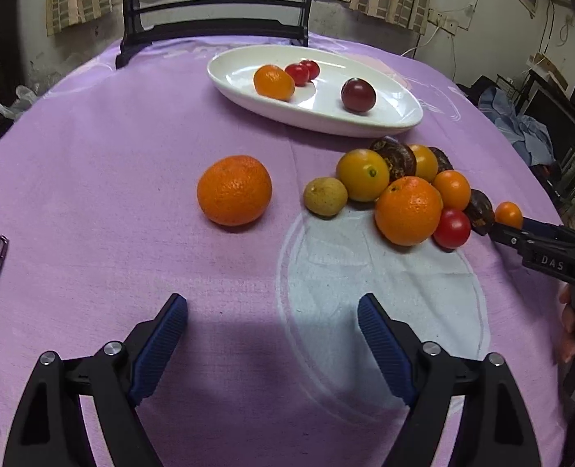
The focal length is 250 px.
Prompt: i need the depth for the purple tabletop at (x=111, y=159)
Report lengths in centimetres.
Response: 16.7

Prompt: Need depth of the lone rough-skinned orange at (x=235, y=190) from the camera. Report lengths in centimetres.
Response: 12.9

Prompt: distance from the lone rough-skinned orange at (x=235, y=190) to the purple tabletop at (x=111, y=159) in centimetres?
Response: 13.1

